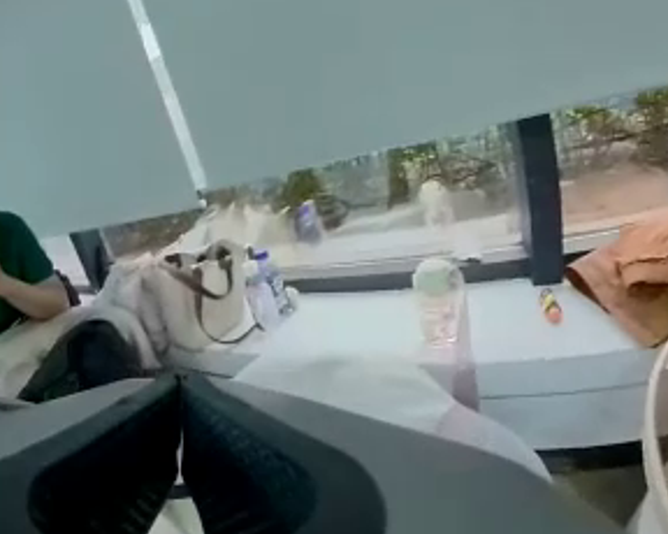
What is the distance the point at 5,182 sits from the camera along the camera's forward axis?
1.192m

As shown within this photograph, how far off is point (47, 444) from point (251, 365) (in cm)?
80.3

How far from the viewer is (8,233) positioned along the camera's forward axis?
0.699 meters

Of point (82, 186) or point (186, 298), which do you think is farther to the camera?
point (82, 186)

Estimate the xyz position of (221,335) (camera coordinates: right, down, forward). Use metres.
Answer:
(-0.300, 0.198, 0.954)

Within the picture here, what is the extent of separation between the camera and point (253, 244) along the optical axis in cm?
137.4

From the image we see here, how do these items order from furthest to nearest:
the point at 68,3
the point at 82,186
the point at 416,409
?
the point at 82,186 → the point at 68,3 → the point at 416,409

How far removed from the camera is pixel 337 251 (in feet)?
4.127

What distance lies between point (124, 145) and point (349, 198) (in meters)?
0.820

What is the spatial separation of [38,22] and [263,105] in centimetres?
99.6

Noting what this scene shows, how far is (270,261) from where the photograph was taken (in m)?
0.975

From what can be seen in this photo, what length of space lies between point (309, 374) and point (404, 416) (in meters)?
0.213

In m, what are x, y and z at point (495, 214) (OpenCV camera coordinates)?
(0.496, -0.143, 1.121)

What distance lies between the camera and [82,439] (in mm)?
60

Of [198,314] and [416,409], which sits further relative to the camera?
[198,314]

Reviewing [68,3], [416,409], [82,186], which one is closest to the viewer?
[416,409]

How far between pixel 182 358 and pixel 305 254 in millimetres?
563

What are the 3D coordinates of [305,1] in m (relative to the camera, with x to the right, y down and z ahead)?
(-0.018, -0.581, 0.667)

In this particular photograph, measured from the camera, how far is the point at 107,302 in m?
0.863

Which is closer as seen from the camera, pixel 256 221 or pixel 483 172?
pixel 483 172

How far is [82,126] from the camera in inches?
36.89

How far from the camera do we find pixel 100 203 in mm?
1075

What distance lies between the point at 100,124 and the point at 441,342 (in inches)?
46.07
